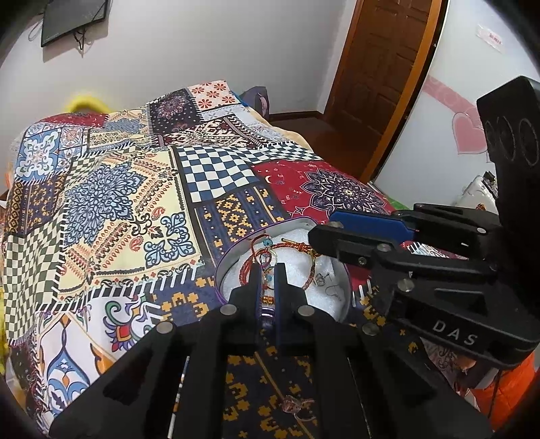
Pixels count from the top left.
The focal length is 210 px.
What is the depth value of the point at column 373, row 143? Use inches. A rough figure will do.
62
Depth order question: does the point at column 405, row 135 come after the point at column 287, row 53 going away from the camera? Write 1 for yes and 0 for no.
0
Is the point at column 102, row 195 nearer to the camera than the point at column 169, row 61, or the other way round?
point at column 102, row 195
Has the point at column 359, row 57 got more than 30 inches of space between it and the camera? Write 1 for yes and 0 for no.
1
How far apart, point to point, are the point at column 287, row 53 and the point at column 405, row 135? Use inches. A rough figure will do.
43
